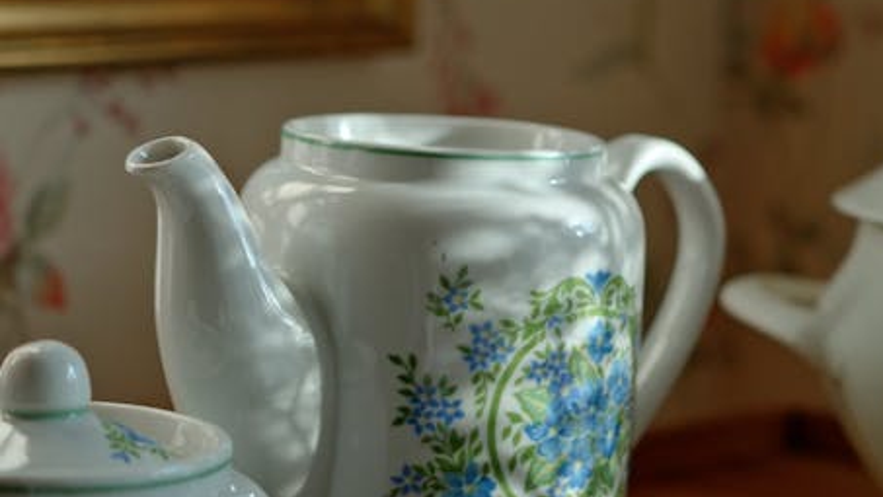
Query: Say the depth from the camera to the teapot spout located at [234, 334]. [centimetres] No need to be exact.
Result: 91
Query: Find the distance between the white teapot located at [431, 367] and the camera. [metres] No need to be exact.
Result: 0.92
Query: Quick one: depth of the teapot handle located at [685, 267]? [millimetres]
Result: 1030
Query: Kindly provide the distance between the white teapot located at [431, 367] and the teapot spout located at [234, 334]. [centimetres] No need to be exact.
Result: 5
